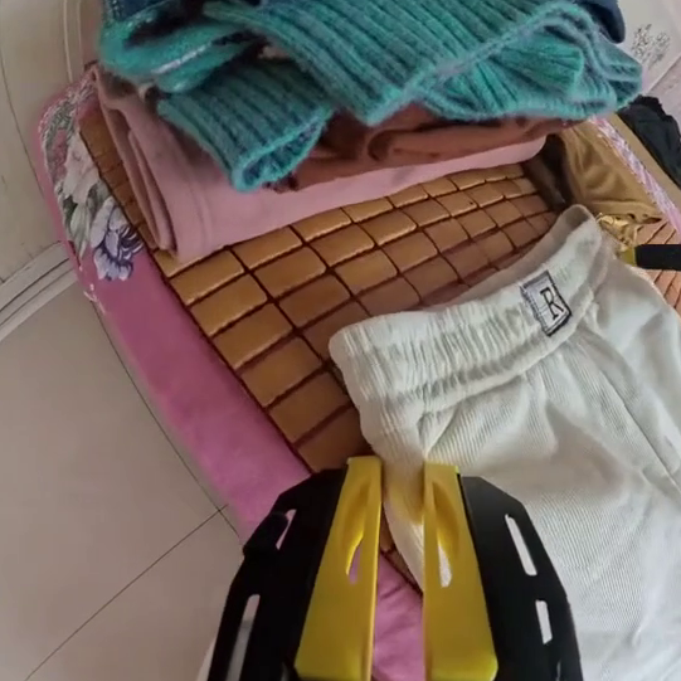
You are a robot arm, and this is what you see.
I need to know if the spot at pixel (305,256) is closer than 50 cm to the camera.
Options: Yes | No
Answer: Yes
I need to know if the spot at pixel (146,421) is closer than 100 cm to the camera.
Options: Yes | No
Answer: Yes
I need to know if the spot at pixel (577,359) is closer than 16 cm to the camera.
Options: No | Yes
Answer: No
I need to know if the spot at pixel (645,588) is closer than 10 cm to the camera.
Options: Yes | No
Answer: No
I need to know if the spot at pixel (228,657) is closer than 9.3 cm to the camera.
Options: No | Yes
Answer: Yes
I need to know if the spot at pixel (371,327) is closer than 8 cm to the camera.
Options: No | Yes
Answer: No
